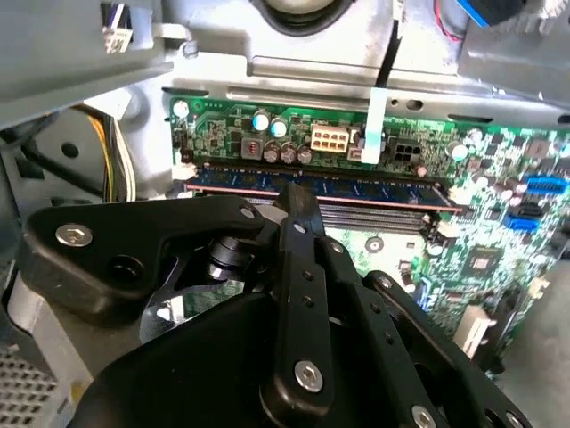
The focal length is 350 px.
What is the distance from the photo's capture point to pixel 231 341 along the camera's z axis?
7.1cm

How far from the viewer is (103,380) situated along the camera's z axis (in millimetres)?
53

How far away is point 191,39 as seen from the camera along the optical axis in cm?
16.1

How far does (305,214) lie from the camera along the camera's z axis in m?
0.136

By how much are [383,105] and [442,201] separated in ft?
0.186

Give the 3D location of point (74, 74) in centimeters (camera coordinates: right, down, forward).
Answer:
(-6.3, -4.2, 10.5)

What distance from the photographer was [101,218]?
7.7 cm

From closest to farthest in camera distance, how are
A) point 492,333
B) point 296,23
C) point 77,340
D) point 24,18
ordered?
point 77,340
point 24,18
point 296,23
point 492,333

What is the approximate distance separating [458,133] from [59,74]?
18.2 cm

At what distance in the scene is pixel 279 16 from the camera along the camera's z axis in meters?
0.174

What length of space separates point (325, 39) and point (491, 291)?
0.194m

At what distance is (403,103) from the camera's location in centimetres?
19.2

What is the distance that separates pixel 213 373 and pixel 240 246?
4.7cm

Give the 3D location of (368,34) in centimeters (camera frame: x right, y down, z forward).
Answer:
(4.3, -9.3, 18.1)

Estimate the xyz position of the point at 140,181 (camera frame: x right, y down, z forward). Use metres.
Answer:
(-0.089, -0.020, 0.216)

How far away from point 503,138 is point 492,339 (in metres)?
0.148

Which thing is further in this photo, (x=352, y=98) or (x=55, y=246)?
(x=352, y=98)

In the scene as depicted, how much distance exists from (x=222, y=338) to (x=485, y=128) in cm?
18.3

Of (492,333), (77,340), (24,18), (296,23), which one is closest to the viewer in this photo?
(77,340)

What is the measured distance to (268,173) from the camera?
0.613 feet

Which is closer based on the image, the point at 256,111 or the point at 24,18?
the point at 24,18

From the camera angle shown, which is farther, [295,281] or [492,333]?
[492,333]

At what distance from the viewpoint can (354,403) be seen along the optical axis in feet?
0.224
